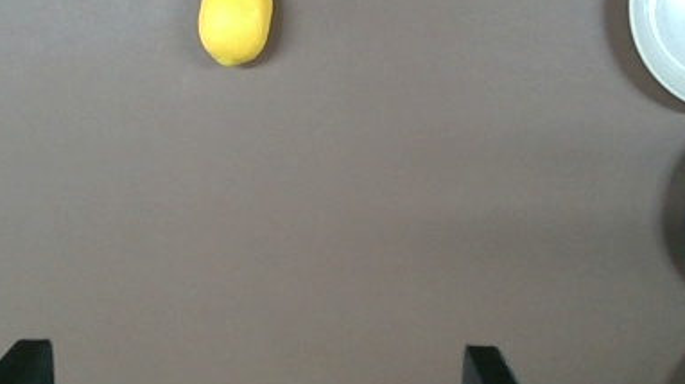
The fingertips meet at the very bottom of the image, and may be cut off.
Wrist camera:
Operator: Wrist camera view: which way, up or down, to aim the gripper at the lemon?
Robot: up
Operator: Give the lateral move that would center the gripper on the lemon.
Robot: left by 4.7 cm
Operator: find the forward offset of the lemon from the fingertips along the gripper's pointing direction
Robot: roughly 42.7 cm
